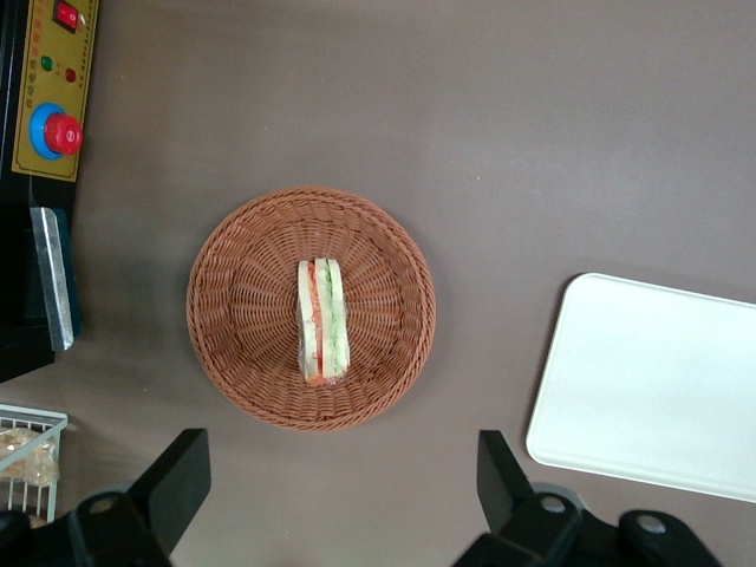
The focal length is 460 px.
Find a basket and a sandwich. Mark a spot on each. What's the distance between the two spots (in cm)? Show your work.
Basket: pixel (242, 284), depth ≈ 57.3 cm
Sandwich: pixel (324, 343), depth ≈ 48.9 cm
Difference in the image plane ≈ 13.0 cm
Depth difference = 57.3 - 48.9 = 8.4 cm
Distance = √(difference in the image plane² + depth difference²) = √(13.0² + 8.4²) = 15.5 cm
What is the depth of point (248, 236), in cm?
55.3
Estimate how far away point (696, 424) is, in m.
0.611
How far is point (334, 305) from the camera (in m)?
0.515
